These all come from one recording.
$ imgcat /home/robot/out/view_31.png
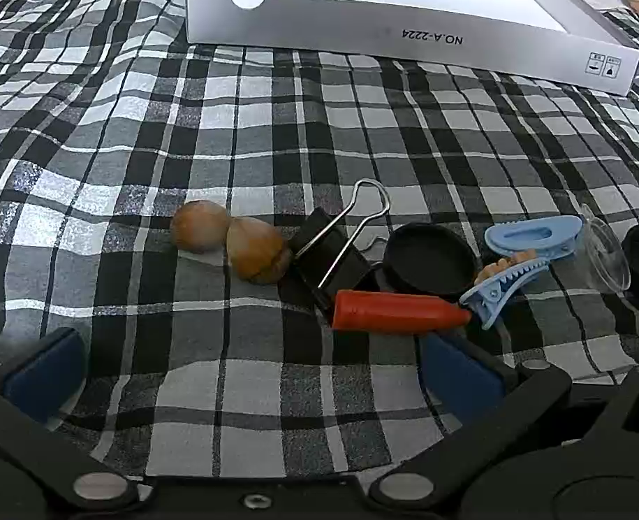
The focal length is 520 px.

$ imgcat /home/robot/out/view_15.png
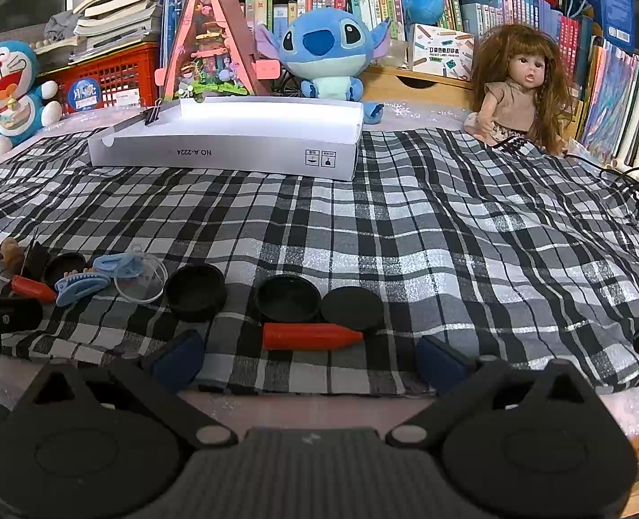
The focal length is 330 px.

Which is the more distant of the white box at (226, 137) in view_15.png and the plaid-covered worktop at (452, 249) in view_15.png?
The white box is farther.
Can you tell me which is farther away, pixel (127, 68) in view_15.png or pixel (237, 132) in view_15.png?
I'd go with pixel (127, 68) in view_15.png.
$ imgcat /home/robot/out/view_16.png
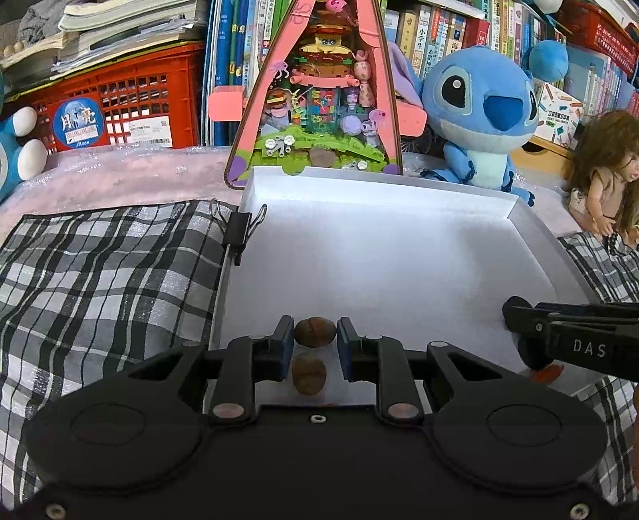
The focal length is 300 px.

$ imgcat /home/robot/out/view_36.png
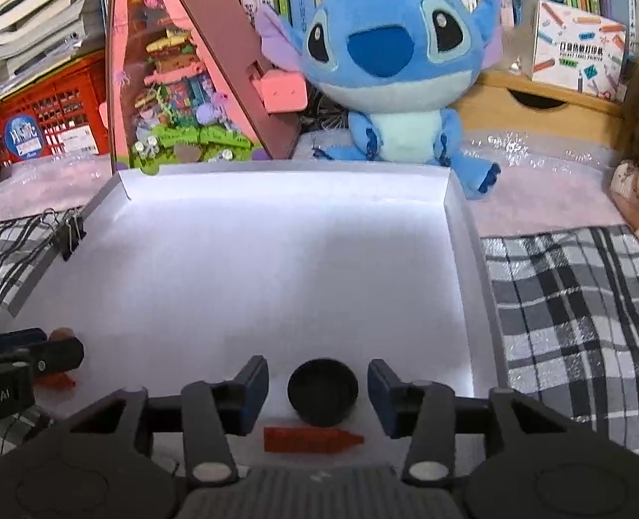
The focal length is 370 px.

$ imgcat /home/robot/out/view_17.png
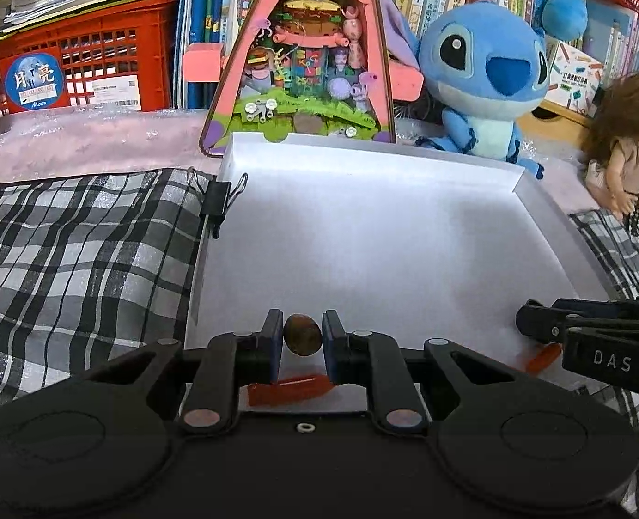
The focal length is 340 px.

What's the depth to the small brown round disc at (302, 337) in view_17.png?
Roughly 5.7 inches from the viewpoint.
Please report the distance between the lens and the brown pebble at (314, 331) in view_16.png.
Maybe 6.4 inches.
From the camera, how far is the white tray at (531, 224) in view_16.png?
10.4 inches, roughly.
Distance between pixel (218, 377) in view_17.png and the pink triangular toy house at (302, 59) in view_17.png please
Straight line: 10.5 inches.
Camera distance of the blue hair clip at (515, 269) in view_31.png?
6.6 inches from the camera.
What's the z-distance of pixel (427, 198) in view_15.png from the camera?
Pixel (427, 198) in view_15.png sits about 10.4 inches away.
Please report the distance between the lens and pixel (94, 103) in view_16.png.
Maybe 10.7 inches.
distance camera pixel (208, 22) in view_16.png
It's 10.1 inches away.
